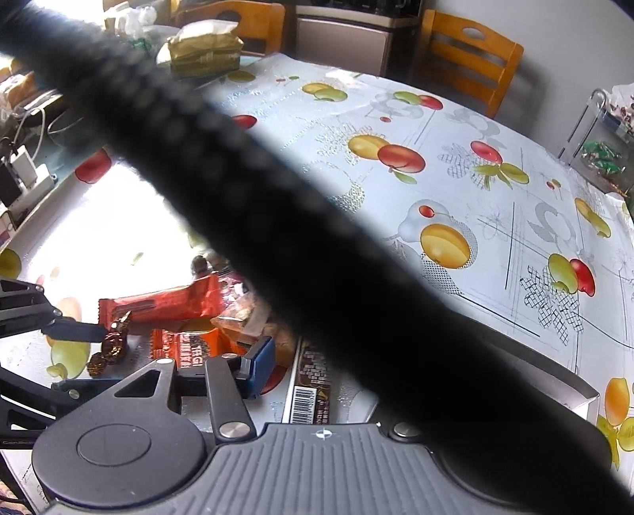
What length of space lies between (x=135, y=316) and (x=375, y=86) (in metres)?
0.53

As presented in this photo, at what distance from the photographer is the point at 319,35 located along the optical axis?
0.88m

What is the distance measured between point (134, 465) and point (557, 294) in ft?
1.18

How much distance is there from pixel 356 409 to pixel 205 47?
62.2cm

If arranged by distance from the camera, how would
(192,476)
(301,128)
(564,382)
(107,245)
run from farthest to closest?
1. (301,128)
2. (107,245)
3. (564,382)
4. (192,476)

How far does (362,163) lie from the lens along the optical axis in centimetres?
33.1

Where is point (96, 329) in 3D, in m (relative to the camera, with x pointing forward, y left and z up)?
(0.185, 0.186, -0.047)

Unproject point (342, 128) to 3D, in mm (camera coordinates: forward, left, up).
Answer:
(373, -26, 198)

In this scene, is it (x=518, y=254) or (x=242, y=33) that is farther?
(x=242, y=33)

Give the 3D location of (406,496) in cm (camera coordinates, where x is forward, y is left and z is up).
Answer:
(3.7, -1.4, -3.8)

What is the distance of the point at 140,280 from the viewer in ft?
0.77

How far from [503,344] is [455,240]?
0.411 ft

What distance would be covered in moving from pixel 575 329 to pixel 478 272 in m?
0.14

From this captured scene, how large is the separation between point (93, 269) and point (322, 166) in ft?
0.91

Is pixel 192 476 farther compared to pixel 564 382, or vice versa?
pixel 564 382

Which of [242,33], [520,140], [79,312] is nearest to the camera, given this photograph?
[79,312]

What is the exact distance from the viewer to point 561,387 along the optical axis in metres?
0.17

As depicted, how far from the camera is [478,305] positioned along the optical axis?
0.24 meters

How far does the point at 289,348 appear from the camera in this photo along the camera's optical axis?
0.651 ft

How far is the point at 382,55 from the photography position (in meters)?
0.85

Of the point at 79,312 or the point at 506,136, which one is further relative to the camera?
the point at 506,136

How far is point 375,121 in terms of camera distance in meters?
0.39

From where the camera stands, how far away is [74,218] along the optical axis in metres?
0.26
